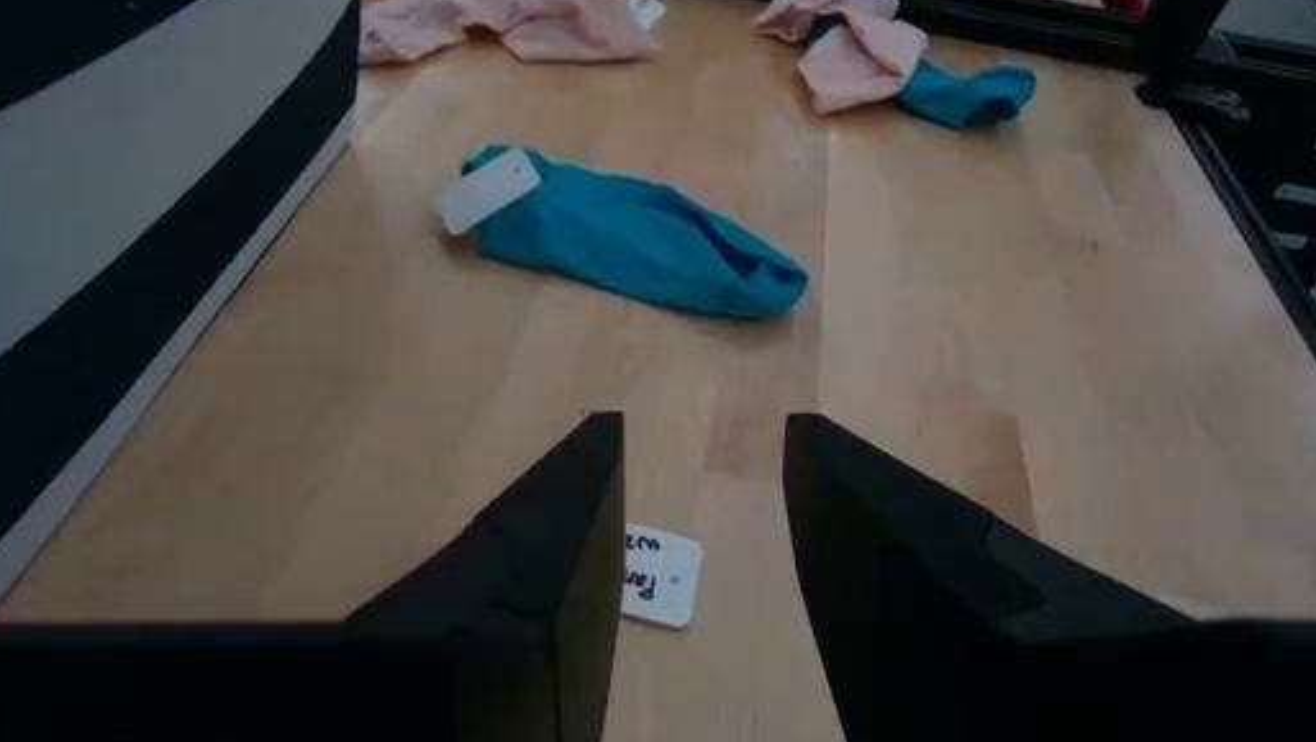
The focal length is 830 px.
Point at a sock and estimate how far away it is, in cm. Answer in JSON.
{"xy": [981, 98], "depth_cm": 53.5}
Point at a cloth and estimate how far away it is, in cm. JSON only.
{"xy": [611, 229], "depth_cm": 39.9}
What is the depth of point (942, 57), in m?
0.623
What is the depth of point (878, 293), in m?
0.409
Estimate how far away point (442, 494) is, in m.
0.298
